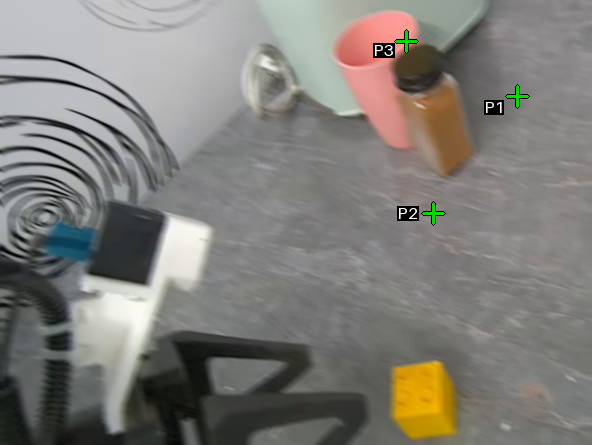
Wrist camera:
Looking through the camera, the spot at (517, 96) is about 0.505 metres away.
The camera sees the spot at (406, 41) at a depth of 0.486 metres.
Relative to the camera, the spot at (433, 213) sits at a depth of 0.468 metres.
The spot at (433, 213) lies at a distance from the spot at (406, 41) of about 0.149 metres.
